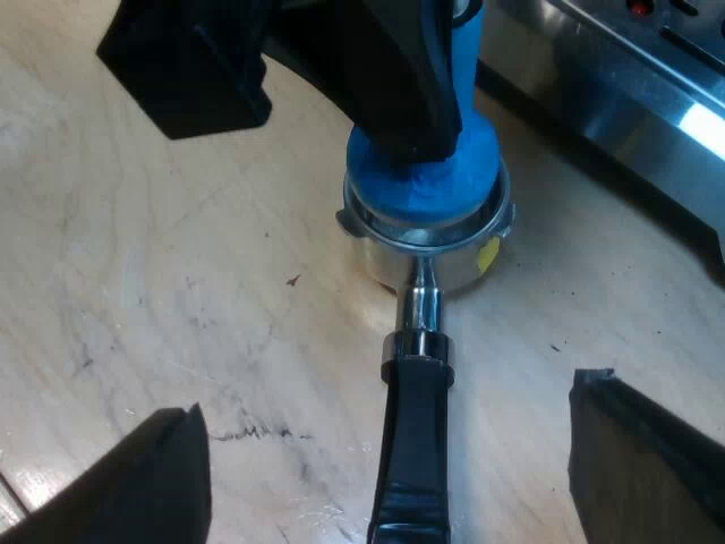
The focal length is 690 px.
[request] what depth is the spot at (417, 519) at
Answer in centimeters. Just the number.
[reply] 21.1
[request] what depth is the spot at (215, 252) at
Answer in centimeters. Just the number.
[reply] 28.1
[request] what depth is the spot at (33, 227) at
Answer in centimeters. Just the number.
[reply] 28.6
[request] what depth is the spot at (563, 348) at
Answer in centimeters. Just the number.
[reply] 26.3
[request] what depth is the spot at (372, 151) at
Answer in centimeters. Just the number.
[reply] 22.2
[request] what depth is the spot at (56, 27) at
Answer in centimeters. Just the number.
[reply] 33.1
